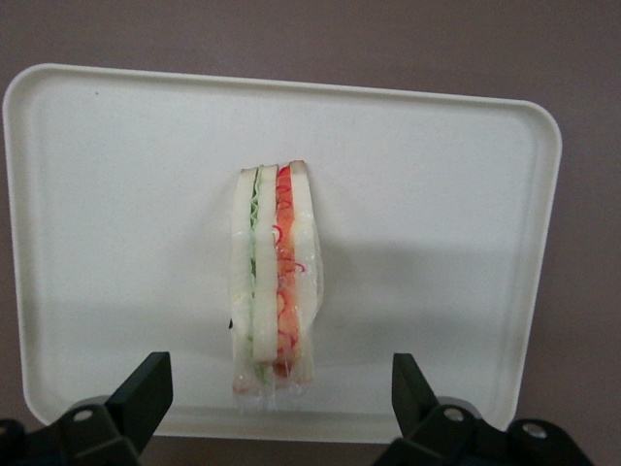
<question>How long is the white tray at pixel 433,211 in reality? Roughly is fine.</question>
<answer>Around 377 mm.</answer>
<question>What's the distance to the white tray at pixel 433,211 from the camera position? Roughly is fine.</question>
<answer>Around 270 mm.</answer>
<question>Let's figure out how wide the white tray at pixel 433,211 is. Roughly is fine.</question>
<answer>Around 265 mm.</answer>
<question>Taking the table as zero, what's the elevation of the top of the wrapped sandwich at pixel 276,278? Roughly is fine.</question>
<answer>Around 93 mm.</answer>
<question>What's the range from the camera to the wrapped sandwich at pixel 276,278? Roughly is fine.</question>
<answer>Around 199 mm.</answer>
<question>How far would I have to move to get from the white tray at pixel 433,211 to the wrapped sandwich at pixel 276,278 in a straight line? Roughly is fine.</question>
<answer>Around 134 mm.</answer>
